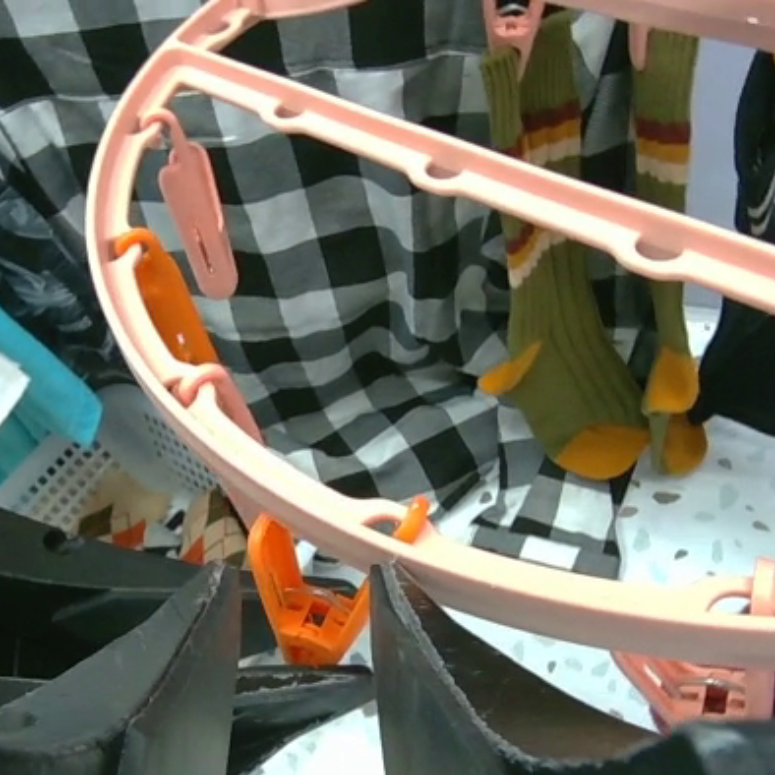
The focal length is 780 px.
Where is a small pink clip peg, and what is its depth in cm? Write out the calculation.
Location: (185, 181)
Edges: (170, 210), (217, 196)
Span in the image = sqrt((217 - 170)**2 + (210 - 196)**2) = 49 px
Physical span ~ 1.7 cm
Distance from the camera = focal length * physical span / span in the image = 780 * 1.7 / 49 = 27.1 cm
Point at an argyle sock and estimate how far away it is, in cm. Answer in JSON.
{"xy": [565, 378], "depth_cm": 48.7}
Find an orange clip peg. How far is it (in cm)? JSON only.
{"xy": [317, 624], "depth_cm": 19.7}
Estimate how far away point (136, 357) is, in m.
0.18
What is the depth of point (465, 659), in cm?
9.4
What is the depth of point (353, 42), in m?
0.41
